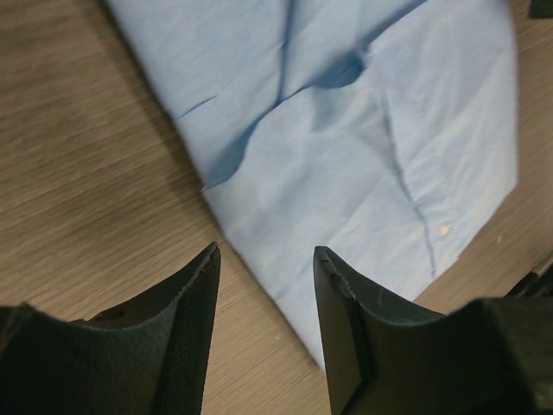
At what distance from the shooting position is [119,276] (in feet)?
0.562

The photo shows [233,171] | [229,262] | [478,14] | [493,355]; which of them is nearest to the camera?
[493,355]

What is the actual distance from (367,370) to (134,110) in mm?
143

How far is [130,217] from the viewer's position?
166 millimetres

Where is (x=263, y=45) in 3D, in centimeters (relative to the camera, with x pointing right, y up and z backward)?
(-0.6, 7.9, -16.4)

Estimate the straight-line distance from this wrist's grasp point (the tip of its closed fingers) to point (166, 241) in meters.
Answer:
0.063

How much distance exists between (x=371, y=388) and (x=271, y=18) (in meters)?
0.160

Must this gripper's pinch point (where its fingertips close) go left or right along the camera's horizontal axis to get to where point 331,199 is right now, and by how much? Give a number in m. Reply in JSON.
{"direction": "right", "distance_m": 0.036}

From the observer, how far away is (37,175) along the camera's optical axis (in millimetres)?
142

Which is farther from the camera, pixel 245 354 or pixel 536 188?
pixel 536 188

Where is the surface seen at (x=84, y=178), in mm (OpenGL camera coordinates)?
(-87, 14, -151)

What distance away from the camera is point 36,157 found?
0.140m

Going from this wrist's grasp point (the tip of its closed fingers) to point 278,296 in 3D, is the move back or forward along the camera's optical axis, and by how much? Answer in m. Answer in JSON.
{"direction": "forward", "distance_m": 0.055}

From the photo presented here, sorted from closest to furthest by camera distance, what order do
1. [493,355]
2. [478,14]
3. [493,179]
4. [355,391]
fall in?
1. [493,355]
2. [355,391]
3. [478,14]
4. [493,179]

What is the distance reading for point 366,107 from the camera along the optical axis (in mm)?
183

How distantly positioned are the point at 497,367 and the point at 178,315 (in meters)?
0.066

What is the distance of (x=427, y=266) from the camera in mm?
262

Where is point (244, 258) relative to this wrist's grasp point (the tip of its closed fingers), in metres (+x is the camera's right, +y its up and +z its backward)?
(-0.015, -0.008, -0.036)

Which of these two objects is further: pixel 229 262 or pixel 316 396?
pixel 316 396

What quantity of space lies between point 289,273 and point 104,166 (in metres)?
0.114

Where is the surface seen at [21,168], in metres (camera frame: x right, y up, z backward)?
(-0.106, 0.017, -0.138)

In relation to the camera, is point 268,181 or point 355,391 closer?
point 355,391

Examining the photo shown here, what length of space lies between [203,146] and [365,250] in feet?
0.424

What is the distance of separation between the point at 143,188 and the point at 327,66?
0.114 m

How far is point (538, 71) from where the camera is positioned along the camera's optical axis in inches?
12.70

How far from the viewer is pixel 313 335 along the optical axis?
0.766 ft

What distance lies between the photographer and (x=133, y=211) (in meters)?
0.166
